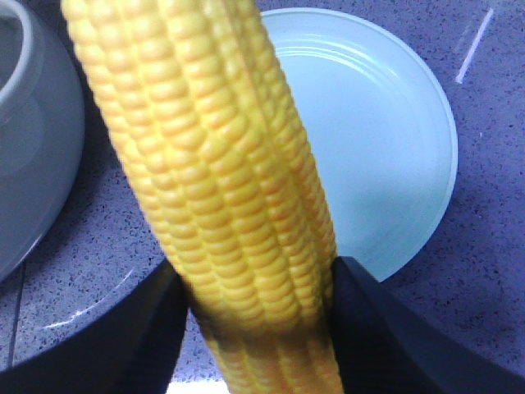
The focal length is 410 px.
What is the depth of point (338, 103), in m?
0.28
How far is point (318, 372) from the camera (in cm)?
11.1
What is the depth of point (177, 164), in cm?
8.9
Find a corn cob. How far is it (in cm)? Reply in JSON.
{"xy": [186, 80], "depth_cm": 8.3}
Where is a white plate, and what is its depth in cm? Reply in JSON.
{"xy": [372, 104], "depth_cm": 27.8}
